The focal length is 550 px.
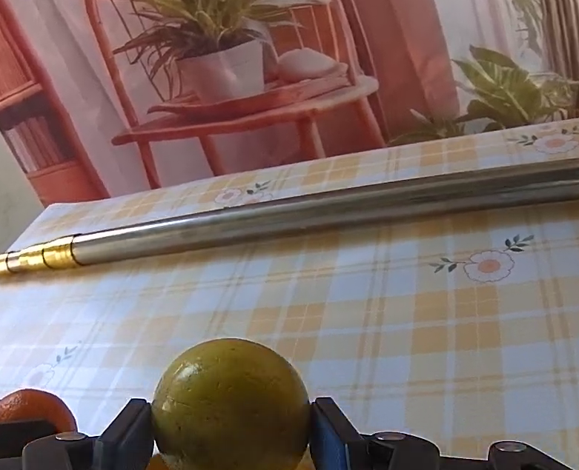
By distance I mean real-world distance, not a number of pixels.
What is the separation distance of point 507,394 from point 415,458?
7.10 inches

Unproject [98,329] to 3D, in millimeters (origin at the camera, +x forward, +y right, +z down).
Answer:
(396, -143, 70)

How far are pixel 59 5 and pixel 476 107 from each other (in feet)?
2.19

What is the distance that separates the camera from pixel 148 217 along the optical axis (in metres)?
0.54

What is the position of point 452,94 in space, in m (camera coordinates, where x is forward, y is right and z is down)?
(0.752, 0.234, -0.202)

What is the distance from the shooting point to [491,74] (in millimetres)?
712

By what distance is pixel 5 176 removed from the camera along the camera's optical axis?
1.22 m

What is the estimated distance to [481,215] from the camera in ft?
1.20

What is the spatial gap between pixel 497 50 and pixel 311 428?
0.69m

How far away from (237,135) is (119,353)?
1.883ft

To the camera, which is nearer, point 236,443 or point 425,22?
point 236,443

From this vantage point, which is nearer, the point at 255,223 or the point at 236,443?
the point at 236,443

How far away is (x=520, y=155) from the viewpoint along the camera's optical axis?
42.1 cm

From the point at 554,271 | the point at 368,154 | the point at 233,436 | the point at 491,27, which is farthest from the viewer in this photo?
the point at 491,27

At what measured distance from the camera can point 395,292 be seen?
0.33m

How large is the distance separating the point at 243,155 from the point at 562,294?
2.231ft

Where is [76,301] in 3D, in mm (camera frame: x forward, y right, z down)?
(444, -179, 55)

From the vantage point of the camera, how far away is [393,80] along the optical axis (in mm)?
768

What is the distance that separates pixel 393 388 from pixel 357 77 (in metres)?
0.59

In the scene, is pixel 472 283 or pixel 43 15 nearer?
pixel 472 283

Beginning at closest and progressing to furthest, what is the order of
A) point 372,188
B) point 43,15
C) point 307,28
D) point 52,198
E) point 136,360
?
point 136,360, point 372,188, point 307,28, point 43,15, point 52,198

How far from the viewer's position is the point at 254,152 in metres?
0.89

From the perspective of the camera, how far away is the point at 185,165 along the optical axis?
0.95m
